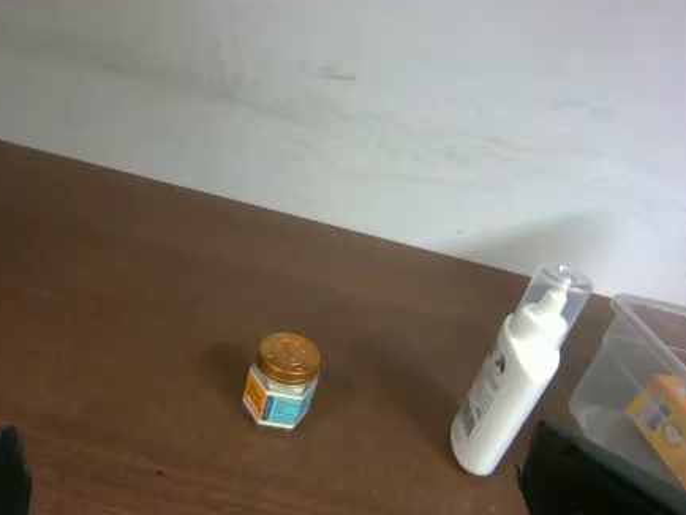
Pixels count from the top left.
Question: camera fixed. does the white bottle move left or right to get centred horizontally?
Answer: left

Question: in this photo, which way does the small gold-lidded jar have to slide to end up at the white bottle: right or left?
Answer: right

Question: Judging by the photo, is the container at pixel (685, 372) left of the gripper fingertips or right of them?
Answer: right

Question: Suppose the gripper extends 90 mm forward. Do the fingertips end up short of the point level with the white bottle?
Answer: yep

